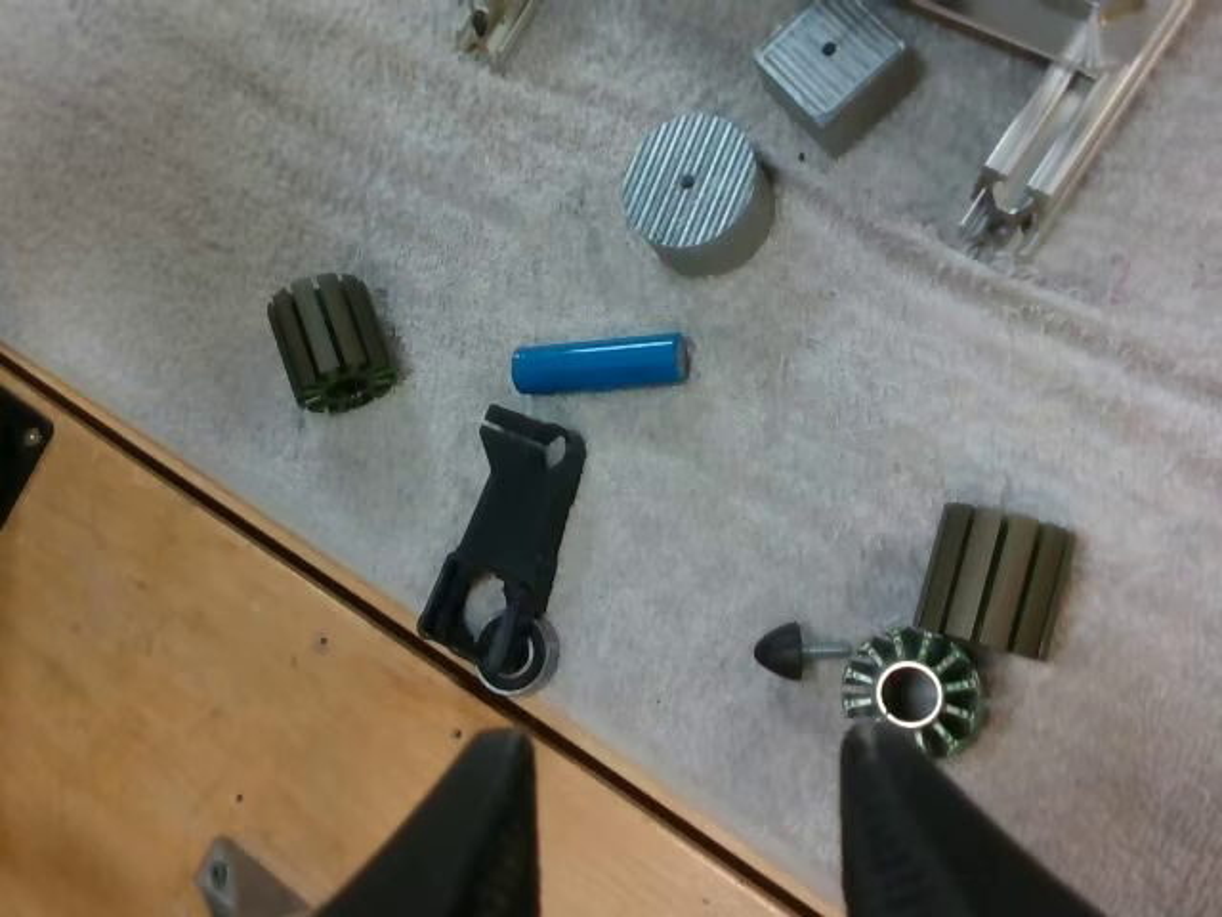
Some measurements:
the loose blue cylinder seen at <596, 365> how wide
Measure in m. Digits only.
0.018
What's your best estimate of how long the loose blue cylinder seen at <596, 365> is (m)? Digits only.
0.067
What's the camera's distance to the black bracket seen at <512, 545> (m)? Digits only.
0.422
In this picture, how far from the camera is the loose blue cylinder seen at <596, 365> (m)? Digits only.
0.421
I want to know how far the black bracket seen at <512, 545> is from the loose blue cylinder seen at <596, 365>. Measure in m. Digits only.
0.072
